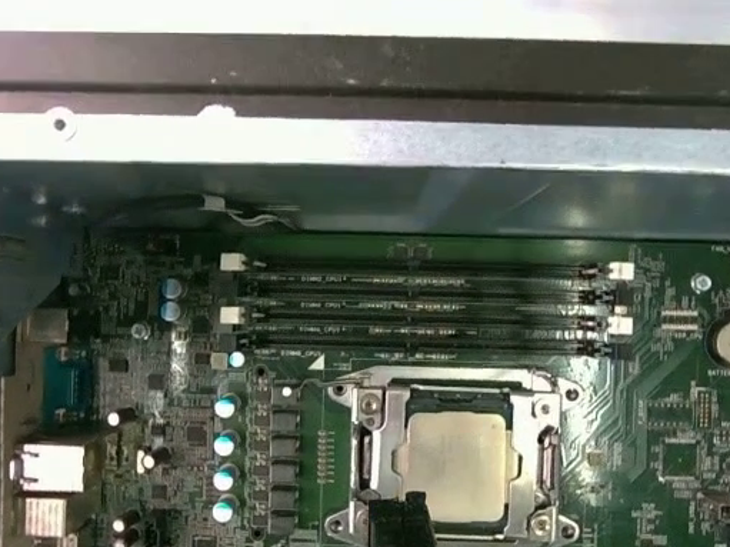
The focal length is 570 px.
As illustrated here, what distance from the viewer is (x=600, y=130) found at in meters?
0.08

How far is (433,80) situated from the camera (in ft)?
0.27

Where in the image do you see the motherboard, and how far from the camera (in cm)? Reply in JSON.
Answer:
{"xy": [655, 426], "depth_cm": 22.6}

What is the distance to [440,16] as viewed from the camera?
0.854 feet

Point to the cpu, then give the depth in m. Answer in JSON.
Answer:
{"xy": [455, 469], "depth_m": 0.218}

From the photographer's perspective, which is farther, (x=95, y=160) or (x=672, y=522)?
(x=672, y=522)

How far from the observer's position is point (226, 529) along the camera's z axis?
0.23 m

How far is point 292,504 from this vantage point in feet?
0.72

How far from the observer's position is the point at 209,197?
0.605 ft

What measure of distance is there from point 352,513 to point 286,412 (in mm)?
48

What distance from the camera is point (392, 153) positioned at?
8.2 cm

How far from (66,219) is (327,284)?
0.315 ft

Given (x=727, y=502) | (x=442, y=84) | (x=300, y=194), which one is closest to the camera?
(x=442, y=84)

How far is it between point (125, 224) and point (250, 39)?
0.517ft

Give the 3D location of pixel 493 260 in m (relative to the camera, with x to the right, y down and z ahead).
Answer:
(0.052, -0.005, 0.229)

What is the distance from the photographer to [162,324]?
0.23m

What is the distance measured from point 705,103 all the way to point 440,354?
157 mm

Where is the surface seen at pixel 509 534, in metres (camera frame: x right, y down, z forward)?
(0.057, 0.103, 0.217)

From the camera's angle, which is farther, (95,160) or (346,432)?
(346,432)
